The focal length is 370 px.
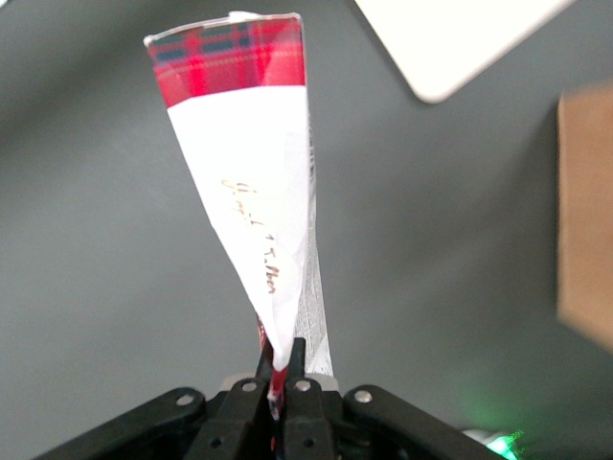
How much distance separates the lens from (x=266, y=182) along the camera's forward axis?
0.125 meters

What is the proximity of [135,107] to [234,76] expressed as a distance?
474 millimetres

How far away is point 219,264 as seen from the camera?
0.577m

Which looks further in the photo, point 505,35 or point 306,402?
point 505,35

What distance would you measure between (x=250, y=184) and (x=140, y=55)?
1.613 feet

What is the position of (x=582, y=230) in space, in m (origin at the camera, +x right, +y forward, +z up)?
(0.402, 0.542, 0.007)

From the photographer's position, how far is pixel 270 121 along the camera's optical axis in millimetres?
122

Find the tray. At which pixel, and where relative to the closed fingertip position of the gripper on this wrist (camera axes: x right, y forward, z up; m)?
(450, 39), offset (0.212, 0.358, 0.328)

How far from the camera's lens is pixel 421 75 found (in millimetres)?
530

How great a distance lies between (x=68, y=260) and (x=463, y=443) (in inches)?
24.42

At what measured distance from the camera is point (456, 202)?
1.896ft

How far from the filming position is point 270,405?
0.382ft

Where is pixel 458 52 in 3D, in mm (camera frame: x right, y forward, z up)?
(212, 526, 260)

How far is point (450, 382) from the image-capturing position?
65.2 centimetres

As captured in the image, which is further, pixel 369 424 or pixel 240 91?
pixel 240 91

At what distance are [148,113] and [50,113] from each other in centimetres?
13.4

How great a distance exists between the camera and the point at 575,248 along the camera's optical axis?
0.564m

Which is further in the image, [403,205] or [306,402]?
[403,205]

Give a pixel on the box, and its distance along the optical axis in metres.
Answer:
(251, 183), 0.124 metres
